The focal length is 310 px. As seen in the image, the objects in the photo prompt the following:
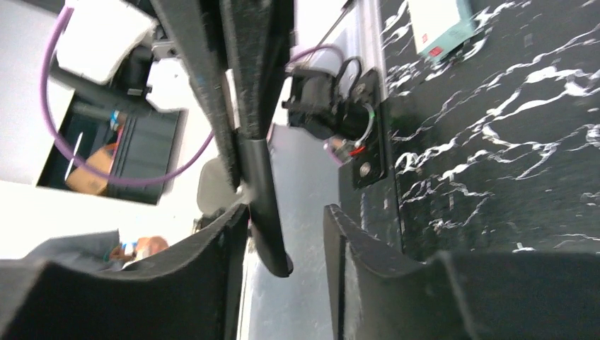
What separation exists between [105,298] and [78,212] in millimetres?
2465

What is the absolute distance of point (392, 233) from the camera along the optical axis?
401mm

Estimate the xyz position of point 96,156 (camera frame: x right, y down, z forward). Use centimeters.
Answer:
(-143.9, -12.0, 214.6)

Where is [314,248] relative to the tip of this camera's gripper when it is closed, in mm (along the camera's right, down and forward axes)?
(33, 120, 413)

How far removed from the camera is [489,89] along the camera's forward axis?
1.054 feet

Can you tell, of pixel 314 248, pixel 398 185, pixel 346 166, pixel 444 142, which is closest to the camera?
pixel 444 142

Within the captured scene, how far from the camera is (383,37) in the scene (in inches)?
20.23

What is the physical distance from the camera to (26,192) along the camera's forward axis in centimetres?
195.8

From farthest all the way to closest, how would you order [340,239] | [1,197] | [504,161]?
[1,197] → [504,161] → [340,239]

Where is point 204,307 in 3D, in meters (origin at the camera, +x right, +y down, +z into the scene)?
(-0.026, 0.037, 0.083)

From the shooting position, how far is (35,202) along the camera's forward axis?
77.03 inches

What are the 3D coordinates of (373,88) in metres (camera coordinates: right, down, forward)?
(0.118, -0.138, 0.500)

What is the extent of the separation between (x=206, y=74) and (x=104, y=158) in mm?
2435

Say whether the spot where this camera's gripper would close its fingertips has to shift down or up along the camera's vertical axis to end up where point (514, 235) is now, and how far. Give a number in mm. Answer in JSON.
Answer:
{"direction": "down", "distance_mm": 38}

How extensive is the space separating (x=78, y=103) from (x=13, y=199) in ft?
2.560

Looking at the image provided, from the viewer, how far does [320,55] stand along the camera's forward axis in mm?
723

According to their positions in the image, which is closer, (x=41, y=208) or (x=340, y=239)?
(x=340, y=239)

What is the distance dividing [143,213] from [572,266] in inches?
94.75

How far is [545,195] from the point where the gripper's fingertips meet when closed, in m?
0.239

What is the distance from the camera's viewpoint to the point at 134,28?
10.80 inches

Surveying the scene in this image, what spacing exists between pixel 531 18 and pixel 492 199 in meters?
0.182

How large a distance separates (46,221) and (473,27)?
247.4 cm

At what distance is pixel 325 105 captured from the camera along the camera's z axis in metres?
0.411

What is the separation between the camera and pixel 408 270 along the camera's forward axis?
6.6 cm

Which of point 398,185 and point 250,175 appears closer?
point 250,175

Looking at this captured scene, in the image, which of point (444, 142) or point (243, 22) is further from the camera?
point (444, 142)

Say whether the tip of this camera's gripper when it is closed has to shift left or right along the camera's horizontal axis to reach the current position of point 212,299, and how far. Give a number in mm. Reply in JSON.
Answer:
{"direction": "left", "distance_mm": 18}
